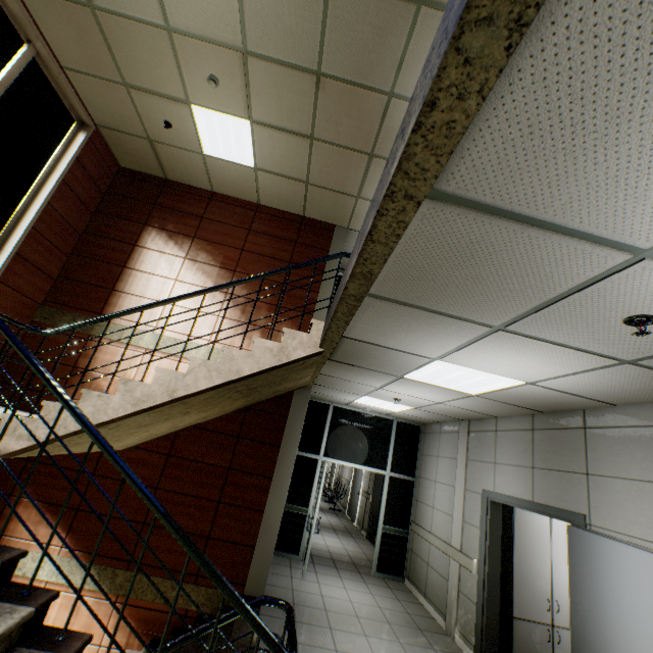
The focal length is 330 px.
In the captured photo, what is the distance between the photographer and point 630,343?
212 cm

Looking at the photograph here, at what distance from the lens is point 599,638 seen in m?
2.81

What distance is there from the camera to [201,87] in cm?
488

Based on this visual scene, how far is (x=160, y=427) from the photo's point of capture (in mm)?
4402

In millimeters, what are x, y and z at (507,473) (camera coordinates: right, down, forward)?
(2624, 2136, 4730)

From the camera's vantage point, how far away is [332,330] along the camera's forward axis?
2.85 m

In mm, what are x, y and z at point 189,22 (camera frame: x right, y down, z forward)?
(-1732, -3831, 4121)

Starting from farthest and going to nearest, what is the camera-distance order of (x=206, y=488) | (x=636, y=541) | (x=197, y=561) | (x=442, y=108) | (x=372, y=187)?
1. (x=372, y=187)
2. (x=206, y=488)
3. (x=636, y=541)
4. (x=197, y=561)
5. (x=442, y=108)

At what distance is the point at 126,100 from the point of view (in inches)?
212

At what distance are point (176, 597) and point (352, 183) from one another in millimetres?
6013

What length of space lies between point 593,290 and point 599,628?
318 centimetres

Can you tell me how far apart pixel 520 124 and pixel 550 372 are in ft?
8.47

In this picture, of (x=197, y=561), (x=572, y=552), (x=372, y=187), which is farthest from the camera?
(x=372, y=187)

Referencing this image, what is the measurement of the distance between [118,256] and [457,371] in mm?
6374

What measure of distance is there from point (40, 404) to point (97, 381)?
88cm

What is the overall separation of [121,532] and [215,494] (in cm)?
141

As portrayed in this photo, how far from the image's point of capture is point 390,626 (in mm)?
4895

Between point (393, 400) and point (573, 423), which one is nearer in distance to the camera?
point (573, 423)

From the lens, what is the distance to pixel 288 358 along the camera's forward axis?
3.37m

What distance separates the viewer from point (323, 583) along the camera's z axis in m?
5.92

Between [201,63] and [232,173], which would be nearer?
[201,63]

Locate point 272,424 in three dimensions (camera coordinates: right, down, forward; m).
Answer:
(-0.94, 1.72, 5.70)

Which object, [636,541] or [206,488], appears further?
[206,488]
